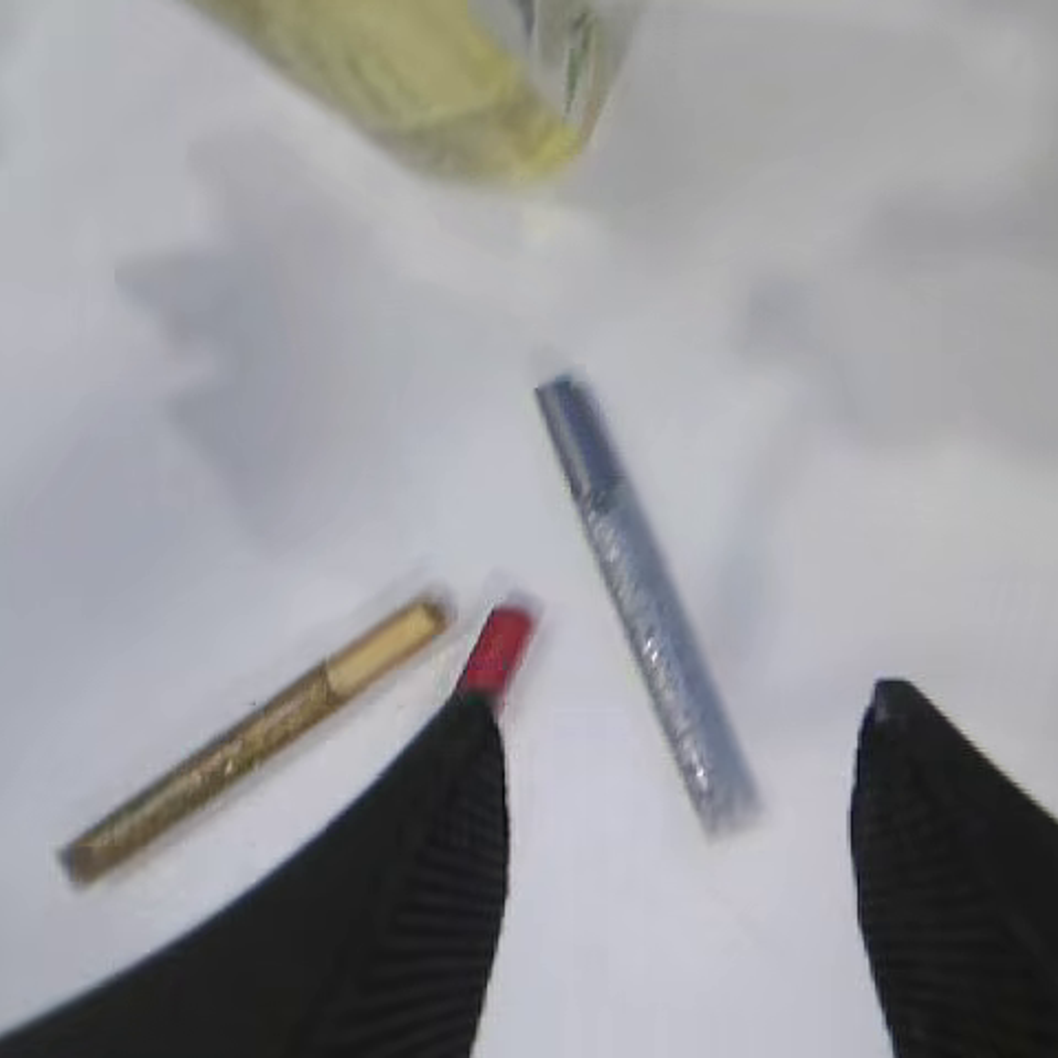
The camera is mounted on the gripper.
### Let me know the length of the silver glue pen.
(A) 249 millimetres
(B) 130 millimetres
(B) 130 millimetres

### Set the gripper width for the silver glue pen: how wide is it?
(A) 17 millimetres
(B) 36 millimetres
(A) 17 millimetres

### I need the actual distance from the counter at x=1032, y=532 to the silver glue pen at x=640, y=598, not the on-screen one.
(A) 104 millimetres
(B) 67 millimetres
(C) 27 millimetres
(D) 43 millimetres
(A) 104 millimetres

